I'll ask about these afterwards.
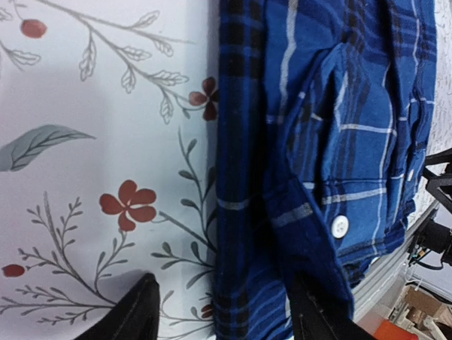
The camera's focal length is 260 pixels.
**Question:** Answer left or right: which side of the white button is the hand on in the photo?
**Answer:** Left.

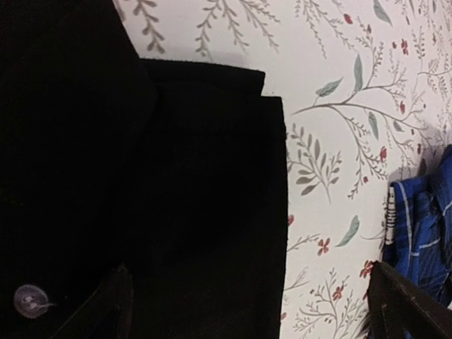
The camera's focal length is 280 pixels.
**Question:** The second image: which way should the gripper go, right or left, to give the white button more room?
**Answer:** Right.

